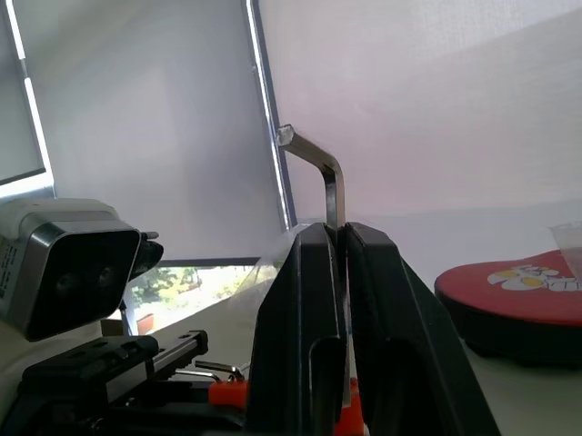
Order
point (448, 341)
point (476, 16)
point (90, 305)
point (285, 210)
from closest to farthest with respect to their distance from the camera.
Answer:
point (448, 341), point (90, 305), point (476, 16), point (285, 210)

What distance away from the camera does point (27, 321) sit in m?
0.108

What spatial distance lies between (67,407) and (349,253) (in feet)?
0.330

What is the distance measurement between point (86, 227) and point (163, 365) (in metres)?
0.071

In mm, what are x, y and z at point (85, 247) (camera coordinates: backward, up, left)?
(-116, -10, 66)

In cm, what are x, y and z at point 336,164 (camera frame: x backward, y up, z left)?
(-9.9, 1.5, -1.3)

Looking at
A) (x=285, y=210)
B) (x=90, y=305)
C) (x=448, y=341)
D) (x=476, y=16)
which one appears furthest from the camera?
(x=285, y=210)

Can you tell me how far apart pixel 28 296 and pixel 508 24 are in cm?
72.6

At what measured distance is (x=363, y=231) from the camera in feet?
0.288

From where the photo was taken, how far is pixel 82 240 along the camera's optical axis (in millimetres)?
114

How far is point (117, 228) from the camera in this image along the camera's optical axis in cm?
12.8

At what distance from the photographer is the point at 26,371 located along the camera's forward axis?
0.387 feet

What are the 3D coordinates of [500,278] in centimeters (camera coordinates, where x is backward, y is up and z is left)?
(-43.4, -7.3, -25.8)

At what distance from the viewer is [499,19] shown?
0.586 metres

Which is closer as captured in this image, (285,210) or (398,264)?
(398,264)

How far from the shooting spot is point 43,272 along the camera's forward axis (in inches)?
4.17

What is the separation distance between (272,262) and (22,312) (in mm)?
491

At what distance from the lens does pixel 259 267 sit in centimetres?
61.0

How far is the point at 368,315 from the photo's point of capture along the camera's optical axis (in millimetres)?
66

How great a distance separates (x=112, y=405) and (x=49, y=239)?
6.2 cm

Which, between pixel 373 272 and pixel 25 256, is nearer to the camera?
pixel 373 272

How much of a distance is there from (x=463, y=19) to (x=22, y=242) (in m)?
0.735

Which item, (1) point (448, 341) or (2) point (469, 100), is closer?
(1) point (448, 341)
